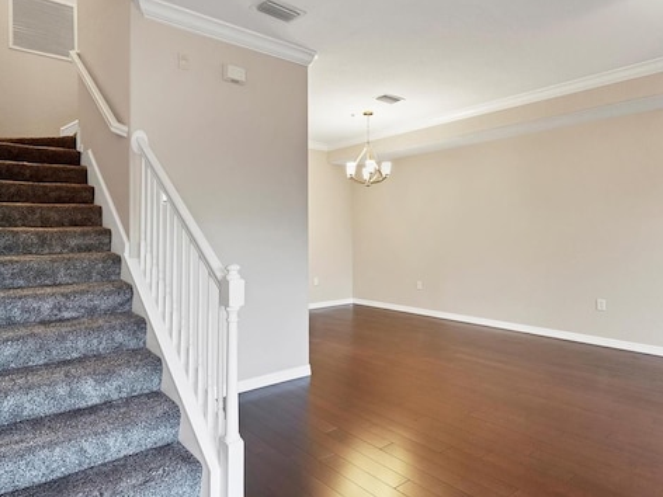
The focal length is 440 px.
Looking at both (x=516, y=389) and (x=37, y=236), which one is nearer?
(x=37, y=236)

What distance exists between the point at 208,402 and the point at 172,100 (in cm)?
210

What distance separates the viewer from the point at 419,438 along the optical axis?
2.67 meters

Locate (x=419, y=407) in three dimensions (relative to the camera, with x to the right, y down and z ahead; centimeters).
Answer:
(61, 113, 315)

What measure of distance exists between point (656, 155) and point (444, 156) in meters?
2.52

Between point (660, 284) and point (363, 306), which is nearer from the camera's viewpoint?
point (660, 284)

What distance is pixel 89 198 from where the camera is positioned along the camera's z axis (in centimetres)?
329

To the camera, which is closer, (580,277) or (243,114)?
(243,114)

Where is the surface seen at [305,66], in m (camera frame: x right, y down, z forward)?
(-0.23, -1.55, 3.80)

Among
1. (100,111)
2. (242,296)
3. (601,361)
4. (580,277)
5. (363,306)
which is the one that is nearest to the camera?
(242,296)

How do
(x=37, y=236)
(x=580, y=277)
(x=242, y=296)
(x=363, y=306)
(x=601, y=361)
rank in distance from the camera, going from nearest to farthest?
(x=242, y=296), (x=37, y=236), (x=601, y=361), (x=580, y=277), (x=363, y=306)

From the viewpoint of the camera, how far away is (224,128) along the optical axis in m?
3.32

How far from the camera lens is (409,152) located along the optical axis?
6641 millimetres

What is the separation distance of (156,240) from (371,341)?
123 inches

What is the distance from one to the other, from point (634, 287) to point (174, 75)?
4.85 m

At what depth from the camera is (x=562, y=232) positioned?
17.5 feet

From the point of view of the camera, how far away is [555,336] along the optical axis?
537cm

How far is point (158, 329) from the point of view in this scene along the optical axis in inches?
91.7

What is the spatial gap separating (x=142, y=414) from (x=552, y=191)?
201 inches

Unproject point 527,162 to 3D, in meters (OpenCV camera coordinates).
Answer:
(2.41, -1.06, 5.66)

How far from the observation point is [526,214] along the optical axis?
5.68m

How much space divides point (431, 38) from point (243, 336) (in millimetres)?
2770

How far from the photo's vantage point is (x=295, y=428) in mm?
2759
